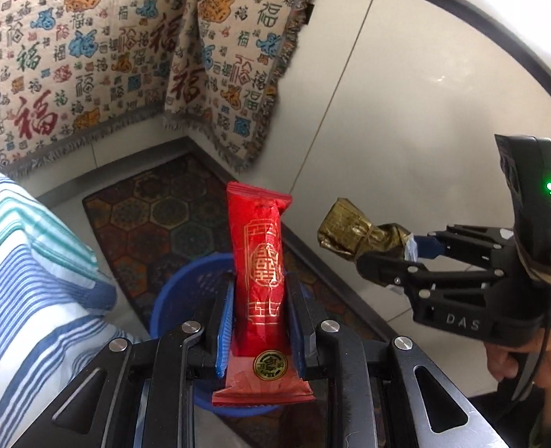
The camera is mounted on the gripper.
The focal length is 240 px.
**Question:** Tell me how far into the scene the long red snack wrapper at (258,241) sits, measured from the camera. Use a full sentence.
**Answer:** The z-distance from the camera to the long red snack wrapper at (258,241) is 0.110 meters.

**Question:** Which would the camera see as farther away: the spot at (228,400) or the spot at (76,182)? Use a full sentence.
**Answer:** Of the spot at (228,400) and the spot at (76,182), the one farther from the camera is the spot at (76,182).

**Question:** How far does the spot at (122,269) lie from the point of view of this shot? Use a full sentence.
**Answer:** The depth of the spot at (122,269) is 0.535 meters.

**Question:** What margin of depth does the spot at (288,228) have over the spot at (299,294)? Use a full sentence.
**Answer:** From the camera, the spot at (288,228) is more distant than the spot at (299,294) by 0.555 meters.

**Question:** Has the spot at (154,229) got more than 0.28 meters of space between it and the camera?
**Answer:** yes

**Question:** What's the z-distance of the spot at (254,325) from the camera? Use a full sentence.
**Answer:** From where the picture was taken, the spot at (254,325) is about 0.093 meters away.

